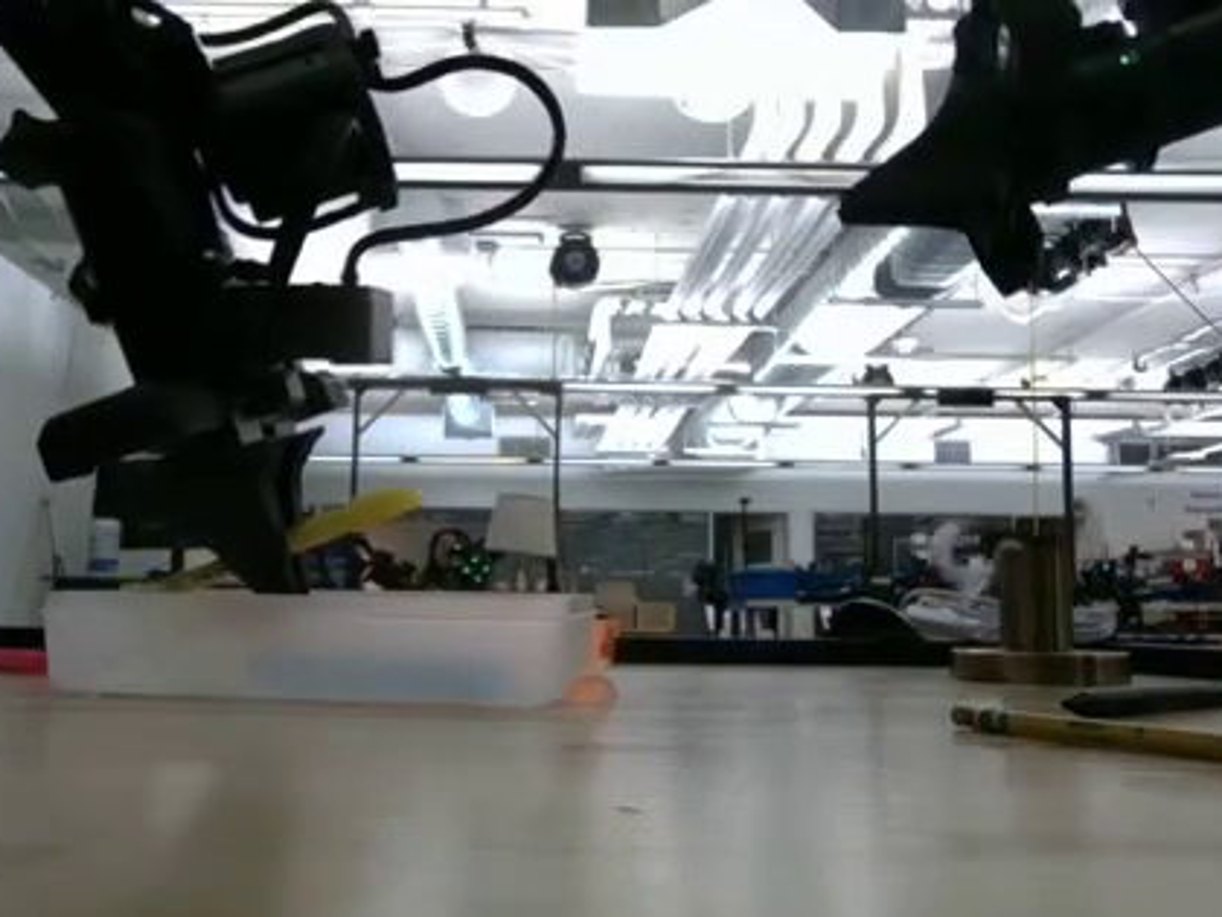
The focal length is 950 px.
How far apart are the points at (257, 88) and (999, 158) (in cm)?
35.2
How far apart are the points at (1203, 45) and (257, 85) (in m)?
0.43
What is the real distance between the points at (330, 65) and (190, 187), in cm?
7.3
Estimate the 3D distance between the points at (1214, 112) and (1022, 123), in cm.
9.2
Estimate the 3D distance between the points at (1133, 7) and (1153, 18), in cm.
1.2
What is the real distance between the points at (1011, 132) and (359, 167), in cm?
31.0
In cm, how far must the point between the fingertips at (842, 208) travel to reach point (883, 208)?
2.1
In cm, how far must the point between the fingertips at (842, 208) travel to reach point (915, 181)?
3.9
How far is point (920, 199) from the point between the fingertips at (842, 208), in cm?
4.0
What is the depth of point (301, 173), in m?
0.38
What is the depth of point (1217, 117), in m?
0.45
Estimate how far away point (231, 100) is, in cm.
37.0
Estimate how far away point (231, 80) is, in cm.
37.8
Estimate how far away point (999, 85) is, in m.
0.45
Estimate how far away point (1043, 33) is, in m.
0.40
